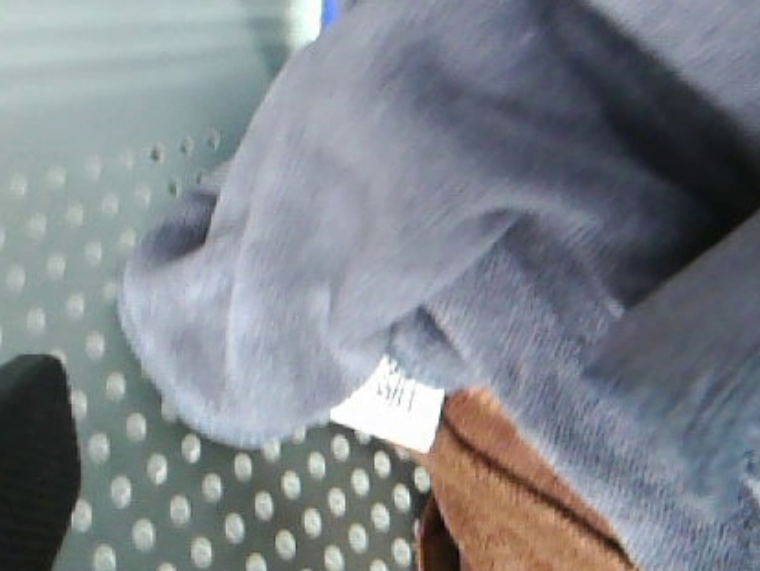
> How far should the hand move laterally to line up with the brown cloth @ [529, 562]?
Measured left/right from the fingertips, the brown cloth @ [529, 562] sits 2.8 cm to the right.
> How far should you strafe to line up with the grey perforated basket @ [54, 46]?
Measured sideways from the fingers, the position of the grey perforated basket @ [54, 46] is 9.5 cm to the left.
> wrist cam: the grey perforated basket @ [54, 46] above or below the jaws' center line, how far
Seen from the wrist camera, the grey perforated basket @ [54, 46] sits off the gripper axis vertically, at 1.7 cm up.
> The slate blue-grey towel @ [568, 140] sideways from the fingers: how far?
The left-right offset of the slate blue-grey towel @ [568, 140] with respect to the end effector is 2.8 cm to the right.
